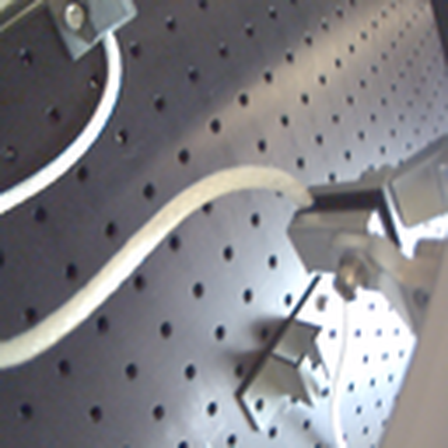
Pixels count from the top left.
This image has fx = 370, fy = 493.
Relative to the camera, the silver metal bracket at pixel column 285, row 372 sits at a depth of 22.2 centimetres.
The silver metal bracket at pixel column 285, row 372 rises 2.9 centimetres from the table.
